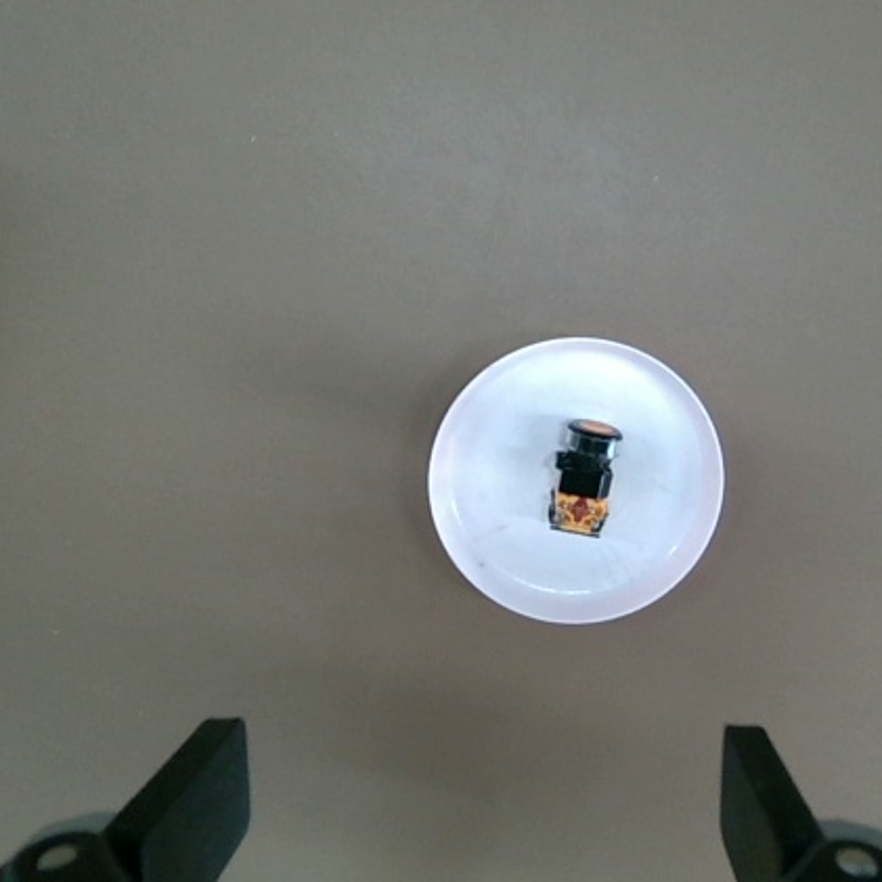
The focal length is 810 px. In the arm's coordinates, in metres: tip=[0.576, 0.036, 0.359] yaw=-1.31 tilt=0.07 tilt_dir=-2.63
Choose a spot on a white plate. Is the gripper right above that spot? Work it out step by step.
White plate: pixel (501, 434)
Where the gripper would land: (512, 439)
Offset right in the picture ≈ -0.007 m
Offset up in the picture ≈ 0.003 m
Picture right, in the arm's axes = (cos(yaw), sin(yaw)) = (cos(-1.31), sin(-1.31)) = (0.258, -0.966)
Picture up, in the arm's axes = (-sin(yaw), cos(yaw)) = (0.966, 0.258)
Move = offset right × picture right + offset up × picture up = -0.007 × (0.258, -0.966) + 0.003 × (0.966, 0.258) = (0.001, 0.008) m
New position = tip + move = (0.576, 0.036) + (0.001, 0.008) = (0.577, 0.044) m
Length of the move = √(0.001² + 0.008²) = 0.008 m
Lined up (within 0.02 m)? 0.008 < 0.02, so yes
